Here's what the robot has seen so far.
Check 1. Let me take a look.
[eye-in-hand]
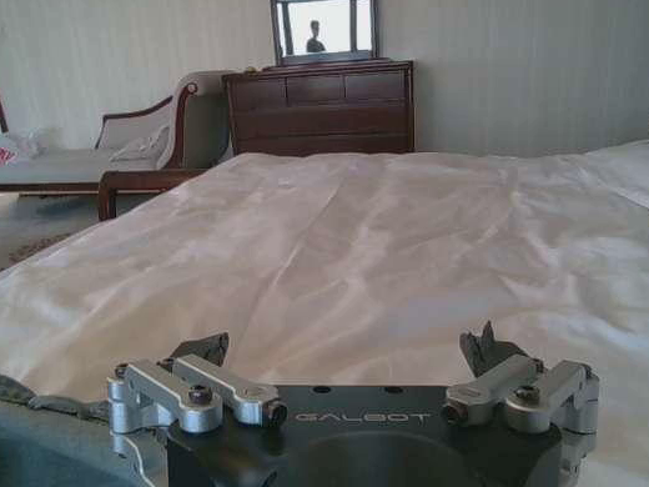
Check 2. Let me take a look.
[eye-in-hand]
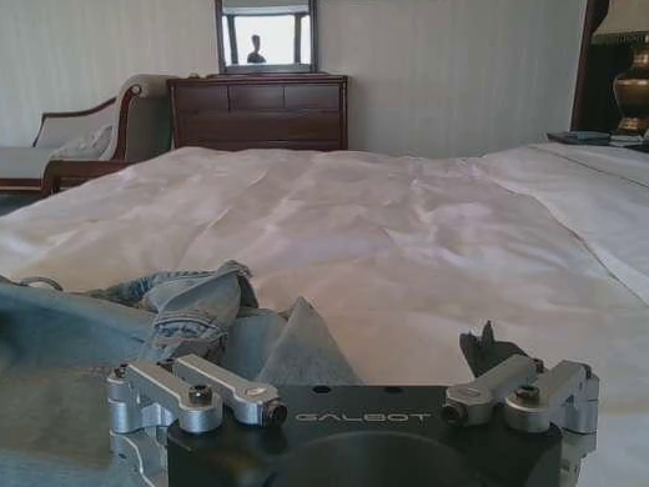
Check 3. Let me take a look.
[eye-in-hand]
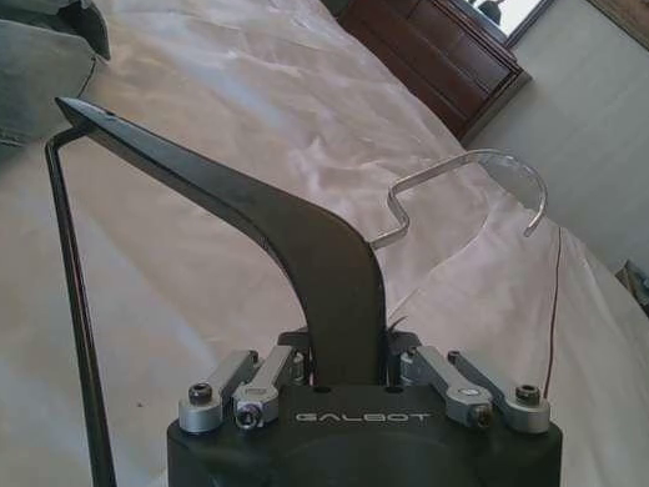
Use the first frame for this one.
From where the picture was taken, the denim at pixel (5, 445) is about 37 cm away.
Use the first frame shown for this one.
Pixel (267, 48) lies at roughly 332 cm from the camera.
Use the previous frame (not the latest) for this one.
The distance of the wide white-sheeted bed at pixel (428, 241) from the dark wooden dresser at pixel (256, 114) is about 256 cm.
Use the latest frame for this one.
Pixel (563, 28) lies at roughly 302 cm from the camera.
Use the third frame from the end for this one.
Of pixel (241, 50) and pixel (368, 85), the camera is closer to pixel (368, 85).
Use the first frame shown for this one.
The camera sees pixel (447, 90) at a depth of 322 cm.
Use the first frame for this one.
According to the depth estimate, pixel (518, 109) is 317 cm from the camera.
